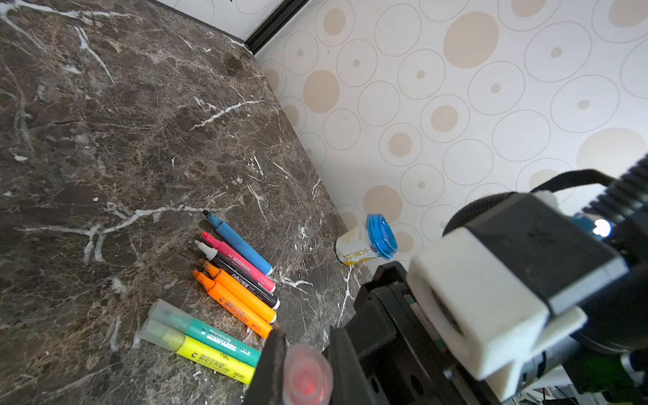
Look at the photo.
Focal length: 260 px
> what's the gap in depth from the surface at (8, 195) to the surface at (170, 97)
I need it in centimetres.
17.8 cm.
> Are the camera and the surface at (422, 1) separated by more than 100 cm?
No.
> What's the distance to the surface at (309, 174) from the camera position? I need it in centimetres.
64.5 cm.
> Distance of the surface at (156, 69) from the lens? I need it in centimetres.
35.5 cm.
